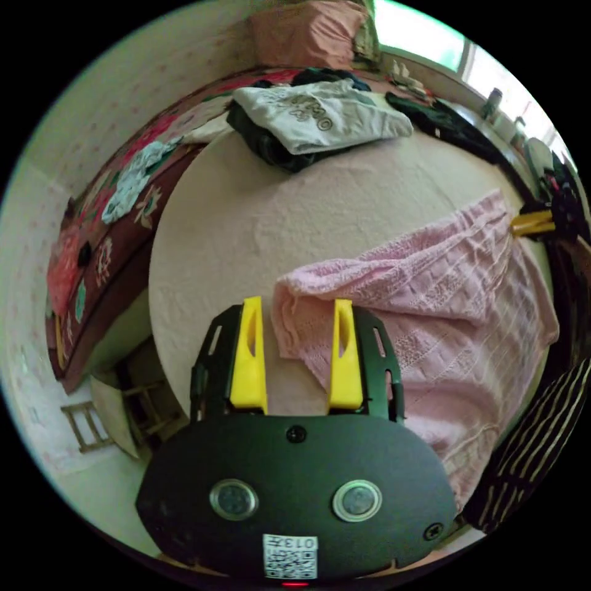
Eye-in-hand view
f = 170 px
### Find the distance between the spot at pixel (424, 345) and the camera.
172mm.

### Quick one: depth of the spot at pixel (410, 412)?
158mm.

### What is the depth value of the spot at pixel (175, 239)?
233mm.

